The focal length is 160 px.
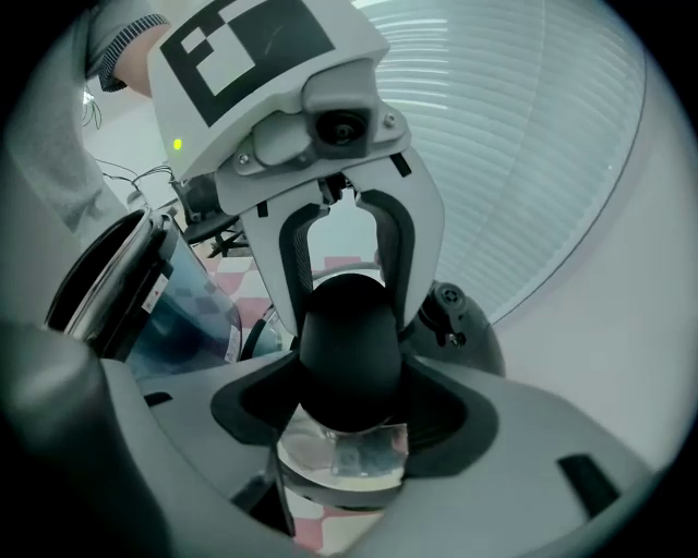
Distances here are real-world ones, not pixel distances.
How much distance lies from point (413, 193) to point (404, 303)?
7.3cm

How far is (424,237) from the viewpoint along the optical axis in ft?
0.326

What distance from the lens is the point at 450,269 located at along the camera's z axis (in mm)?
356

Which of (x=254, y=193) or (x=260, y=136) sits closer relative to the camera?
(x=260, y=136)

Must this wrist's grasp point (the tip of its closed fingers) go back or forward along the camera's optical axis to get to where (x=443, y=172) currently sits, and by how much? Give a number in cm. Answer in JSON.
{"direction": "forward", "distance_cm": 14.9}

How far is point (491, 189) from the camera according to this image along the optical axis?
213 mm

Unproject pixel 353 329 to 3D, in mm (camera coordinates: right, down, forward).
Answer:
(2, 28, 82)

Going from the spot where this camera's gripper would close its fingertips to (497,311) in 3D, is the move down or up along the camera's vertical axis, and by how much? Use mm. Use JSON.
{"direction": "down", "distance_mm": 28}

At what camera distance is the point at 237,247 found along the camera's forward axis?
147.8 centimetres

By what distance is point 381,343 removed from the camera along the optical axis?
0.077 metres

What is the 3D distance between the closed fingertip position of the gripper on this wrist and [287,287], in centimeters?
5.7

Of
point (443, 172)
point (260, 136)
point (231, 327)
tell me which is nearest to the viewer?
point (260, 136)

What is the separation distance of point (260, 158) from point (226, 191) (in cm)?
3.7

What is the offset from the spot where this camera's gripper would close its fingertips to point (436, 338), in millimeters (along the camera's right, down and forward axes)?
(74, -5, 7)

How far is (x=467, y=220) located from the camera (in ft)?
0.908

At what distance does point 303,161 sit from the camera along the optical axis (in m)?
0.080

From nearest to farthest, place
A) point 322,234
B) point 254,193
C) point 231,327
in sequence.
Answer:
point 254,193, point 231,327, point 322,234

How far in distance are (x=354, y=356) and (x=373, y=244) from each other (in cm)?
38.1

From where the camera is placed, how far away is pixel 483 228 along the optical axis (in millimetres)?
260

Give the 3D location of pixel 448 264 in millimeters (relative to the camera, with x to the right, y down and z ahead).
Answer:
(232, -26, 354)

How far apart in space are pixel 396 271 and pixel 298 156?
94 millimetres

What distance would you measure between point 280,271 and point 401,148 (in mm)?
108

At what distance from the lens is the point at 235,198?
0.090m

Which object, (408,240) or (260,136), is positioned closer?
(260,136)

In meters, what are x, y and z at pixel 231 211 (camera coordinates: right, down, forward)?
(-0.078, -0.042, 0.092)

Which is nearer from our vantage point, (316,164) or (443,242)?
(316,164)

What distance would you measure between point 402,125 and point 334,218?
442mm
